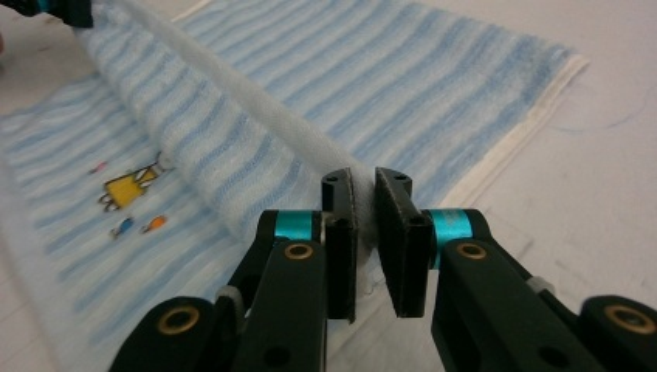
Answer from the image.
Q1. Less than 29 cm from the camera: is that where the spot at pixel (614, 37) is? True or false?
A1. true

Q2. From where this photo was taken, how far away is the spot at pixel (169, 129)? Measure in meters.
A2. 0.181 m

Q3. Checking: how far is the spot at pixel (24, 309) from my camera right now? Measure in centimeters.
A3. 14.2 cm

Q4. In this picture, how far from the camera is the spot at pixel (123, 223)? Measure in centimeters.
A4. 16.0 cm

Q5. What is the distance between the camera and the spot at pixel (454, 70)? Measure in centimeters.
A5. 19.4 cm

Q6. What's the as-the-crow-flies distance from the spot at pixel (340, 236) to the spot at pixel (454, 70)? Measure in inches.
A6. 6.2 in

